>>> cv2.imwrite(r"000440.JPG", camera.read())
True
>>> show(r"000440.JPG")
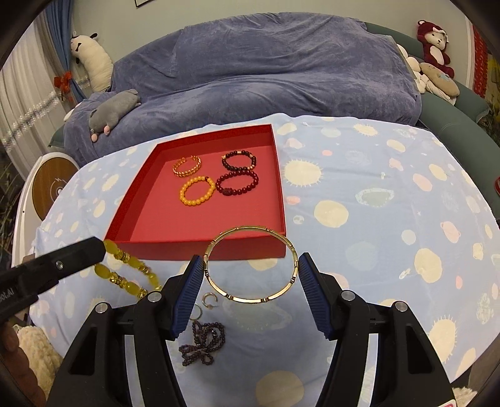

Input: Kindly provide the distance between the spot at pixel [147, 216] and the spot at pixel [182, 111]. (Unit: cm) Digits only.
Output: 73.1
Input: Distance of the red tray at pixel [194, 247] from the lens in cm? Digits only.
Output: 19.8
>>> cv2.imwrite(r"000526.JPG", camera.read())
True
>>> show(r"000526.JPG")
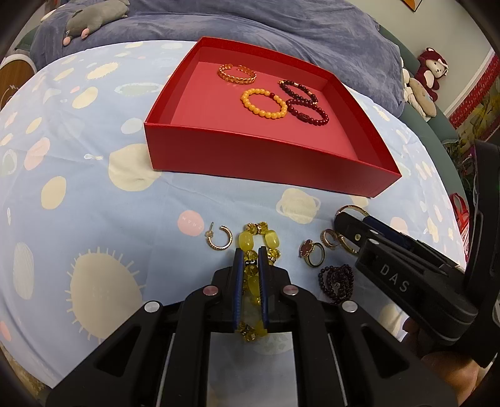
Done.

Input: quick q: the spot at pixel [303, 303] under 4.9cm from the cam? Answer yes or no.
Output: no
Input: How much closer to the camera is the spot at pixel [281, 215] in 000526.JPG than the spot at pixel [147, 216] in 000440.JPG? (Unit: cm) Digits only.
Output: 13.6
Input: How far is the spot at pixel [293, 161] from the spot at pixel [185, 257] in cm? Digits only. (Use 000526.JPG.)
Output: 10.3
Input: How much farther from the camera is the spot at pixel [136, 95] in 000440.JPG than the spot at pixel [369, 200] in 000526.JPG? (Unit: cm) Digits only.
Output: 83.7
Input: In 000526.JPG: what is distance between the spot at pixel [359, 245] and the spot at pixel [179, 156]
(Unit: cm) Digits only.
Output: 15.0
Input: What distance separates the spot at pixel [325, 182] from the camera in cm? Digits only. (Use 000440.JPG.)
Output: 28.0
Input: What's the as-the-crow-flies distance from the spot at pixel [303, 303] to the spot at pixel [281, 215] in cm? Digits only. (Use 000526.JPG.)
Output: 9.2
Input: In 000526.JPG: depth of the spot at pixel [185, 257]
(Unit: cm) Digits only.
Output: 11.9
